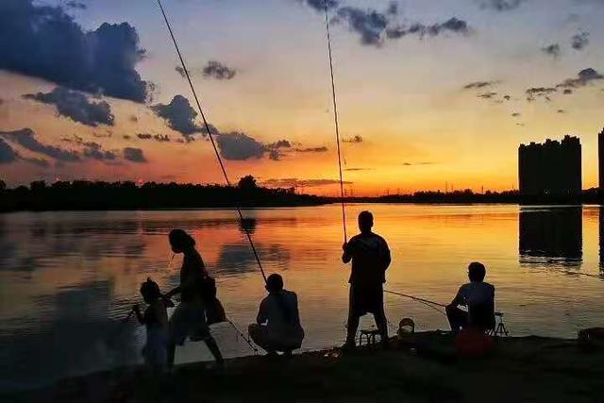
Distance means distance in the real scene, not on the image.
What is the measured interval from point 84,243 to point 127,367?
143 ft

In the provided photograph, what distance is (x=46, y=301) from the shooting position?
20.1 meters

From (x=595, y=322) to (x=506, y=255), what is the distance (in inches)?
780

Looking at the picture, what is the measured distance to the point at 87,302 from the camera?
20.2 m

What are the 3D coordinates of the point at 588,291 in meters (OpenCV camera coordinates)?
(9.48, 2.97, 20.55)

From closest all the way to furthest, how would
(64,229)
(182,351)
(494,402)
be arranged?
(494,402) < (182,351) < (64,229)

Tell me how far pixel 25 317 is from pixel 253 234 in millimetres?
42337

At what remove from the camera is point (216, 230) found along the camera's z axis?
66312mm

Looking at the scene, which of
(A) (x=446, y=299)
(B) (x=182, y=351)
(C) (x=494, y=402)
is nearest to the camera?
(C) (x=494, y=402)

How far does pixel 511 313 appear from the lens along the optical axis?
16.7 meters

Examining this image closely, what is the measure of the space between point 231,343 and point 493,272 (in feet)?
54.5

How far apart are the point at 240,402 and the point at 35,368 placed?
592 cm

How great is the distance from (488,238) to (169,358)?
149ft

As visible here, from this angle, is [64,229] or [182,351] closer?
[182,351]

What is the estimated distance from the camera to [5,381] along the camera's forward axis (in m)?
9.80

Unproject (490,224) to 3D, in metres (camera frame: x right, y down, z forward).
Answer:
(23.52, 2.83, 77.56)

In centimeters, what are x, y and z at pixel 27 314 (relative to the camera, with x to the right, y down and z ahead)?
(-769, 318, 1742)

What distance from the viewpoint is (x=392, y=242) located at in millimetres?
48406

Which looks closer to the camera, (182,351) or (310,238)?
(182,351)

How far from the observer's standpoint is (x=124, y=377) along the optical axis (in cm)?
762

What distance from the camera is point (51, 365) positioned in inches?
431

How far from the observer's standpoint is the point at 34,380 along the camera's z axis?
983 centimetres
